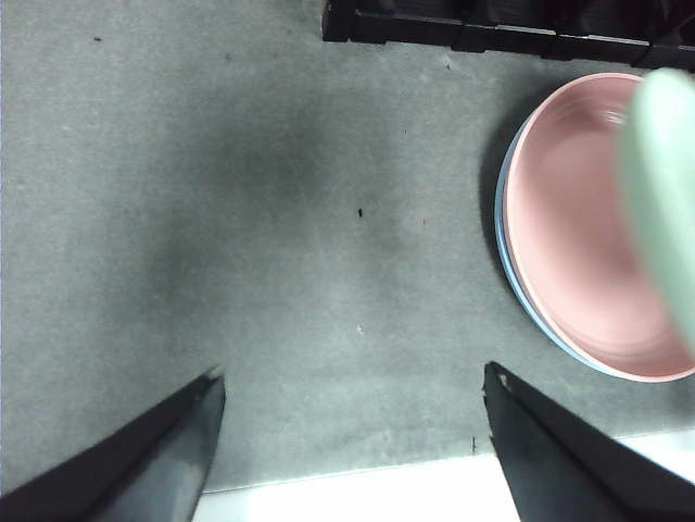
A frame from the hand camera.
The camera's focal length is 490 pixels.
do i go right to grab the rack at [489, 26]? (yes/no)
yes
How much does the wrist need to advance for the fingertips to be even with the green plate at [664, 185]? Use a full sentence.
The green plate at [664, 185] lies ahead of the gripper tips, along the gripper axis, by 4.9 inches.
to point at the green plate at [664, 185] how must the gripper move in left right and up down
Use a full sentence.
Lining the jaws up with the green plate at [664, 185] requires a translation of 5.6 inches right and 0.9 inches up.
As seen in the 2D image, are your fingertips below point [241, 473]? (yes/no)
No.
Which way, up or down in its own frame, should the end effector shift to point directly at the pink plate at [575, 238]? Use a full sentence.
In the gripper frame, the vertical direction toward the pink plate at [575, 238] is down.
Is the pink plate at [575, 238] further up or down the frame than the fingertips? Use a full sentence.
The pink plate at [575, 238] is further up in the frame.
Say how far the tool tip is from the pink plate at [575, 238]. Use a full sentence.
Measured at the fingertips, my distance to the pink plate at [575, 238] is 10.3 inches.
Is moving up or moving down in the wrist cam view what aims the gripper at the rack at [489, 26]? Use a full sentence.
From the wrist cam's viewpoint, getting the tool on the rack at [489, 26] means going up.
